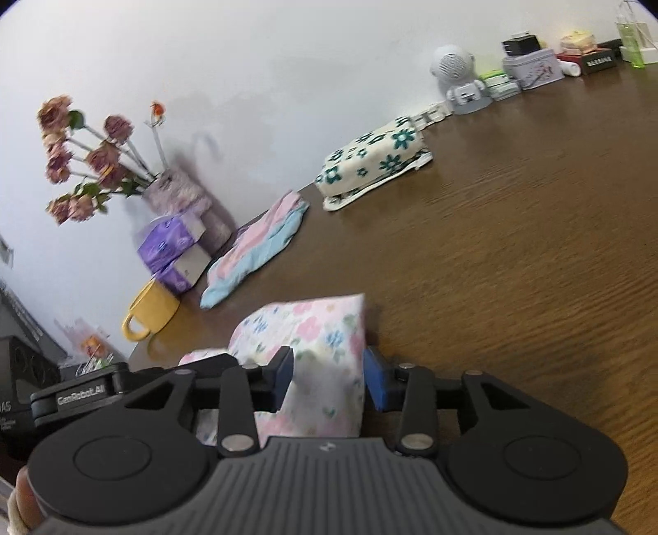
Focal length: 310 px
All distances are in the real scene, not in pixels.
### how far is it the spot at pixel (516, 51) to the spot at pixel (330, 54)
14.3 in

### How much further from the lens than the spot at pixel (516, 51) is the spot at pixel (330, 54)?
4.8 in

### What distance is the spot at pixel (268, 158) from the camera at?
26.1 in

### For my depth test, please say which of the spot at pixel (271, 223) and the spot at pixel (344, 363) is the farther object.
The spot at pixel (271, 223)

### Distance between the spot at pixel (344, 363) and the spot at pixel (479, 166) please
10.9 in

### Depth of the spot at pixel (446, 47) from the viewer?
15.7 in

